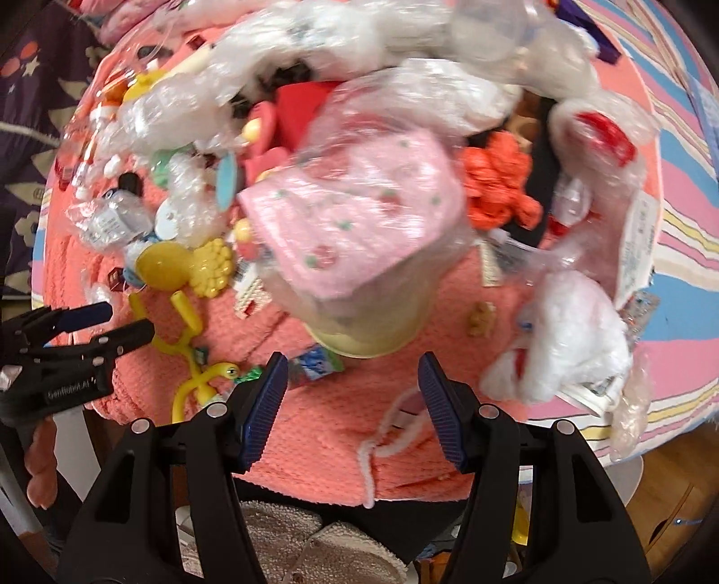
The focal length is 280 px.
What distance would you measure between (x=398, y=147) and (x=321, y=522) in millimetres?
501

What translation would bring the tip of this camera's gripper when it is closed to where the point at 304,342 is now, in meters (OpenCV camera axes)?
(-0.039, 0.003, 0.073)

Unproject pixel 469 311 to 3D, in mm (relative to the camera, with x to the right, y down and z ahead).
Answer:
(81, 16, 186)

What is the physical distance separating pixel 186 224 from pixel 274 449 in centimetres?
20.3

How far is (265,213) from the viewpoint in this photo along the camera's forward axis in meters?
0.127

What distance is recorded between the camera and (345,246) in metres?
0.125

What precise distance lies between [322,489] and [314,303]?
0.614ft

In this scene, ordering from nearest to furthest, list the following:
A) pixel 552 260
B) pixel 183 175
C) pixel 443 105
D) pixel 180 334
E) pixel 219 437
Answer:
pixel 219 437
pixel 443 105
pixel 552 260
pixel 183 175
pixel 180 334

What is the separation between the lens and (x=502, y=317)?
0.597 feet

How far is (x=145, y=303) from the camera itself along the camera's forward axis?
0.221 meters

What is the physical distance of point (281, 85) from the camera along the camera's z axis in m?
0.161

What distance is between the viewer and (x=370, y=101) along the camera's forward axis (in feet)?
0.377

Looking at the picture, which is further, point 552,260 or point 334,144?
point 552,260

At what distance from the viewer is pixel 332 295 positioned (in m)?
0.124

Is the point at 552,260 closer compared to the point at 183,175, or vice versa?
the point at 552,260

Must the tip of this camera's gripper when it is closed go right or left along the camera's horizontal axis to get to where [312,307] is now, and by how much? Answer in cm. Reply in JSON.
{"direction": "left", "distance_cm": 2.2}

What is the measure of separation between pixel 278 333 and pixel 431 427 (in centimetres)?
13.2

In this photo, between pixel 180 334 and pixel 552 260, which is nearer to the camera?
pixel 552 260

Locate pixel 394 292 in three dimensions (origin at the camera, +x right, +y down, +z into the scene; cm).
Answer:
(2.0, 0.2, 14.4)

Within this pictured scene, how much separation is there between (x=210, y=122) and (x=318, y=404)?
22.1 centimetres

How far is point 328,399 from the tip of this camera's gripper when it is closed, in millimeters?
83

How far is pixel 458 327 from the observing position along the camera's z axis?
0.187m

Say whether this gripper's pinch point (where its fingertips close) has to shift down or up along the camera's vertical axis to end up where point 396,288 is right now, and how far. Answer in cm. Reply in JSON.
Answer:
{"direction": "up", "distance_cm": 3.7}

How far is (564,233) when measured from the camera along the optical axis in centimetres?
15.5

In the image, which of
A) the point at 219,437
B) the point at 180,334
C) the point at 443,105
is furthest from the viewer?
the point at 180,334

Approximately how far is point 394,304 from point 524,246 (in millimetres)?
93

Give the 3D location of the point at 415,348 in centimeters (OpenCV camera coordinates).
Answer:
(4.3, 4.2, 19.1)
